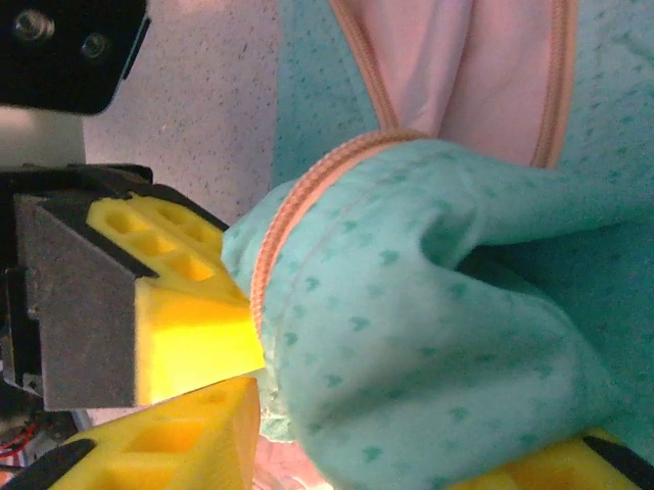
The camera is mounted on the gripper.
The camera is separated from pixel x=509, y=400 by 6.1 centimetres.
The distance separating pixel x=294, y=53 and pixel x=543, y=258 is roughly 15.6 centimetres.
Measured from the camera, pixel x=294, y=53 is 20.2 centimetres away.
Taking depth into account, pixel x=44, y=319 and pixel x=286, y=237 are 7.2 centimetres apart.
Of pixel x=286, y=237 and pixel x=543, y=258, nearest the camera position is pixel x=286, y=237.
